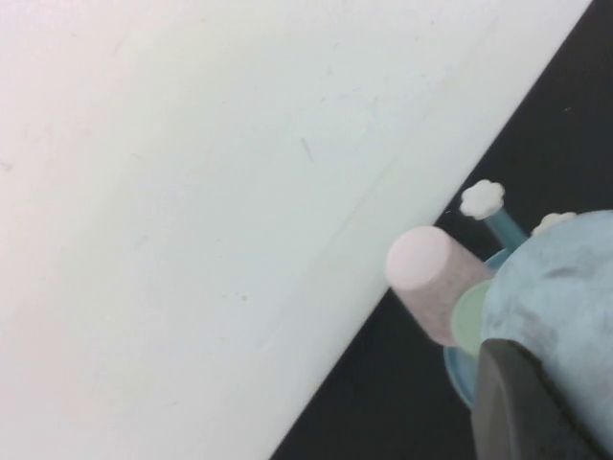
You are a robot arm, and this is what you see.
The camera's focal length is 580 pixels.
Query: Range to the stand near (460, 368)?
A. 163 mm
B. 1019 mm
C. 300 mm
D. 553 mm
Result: D
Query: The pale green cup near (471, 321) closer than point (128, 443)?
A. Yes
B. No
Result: A
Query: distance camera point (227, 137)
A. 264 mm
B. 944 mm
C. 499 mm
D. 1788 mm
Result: C
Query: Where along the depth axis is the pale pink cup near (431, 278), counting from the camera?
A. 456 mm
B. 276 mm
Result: A
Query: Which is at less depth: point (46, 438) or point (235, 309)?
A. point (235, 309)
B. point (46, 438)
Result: B
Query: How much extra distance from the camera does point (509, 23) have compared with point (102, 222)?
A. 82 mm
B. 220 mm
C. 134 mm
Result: B
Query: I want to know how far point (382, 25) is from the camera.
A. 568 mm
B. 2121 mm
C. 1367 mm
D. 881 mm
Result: A
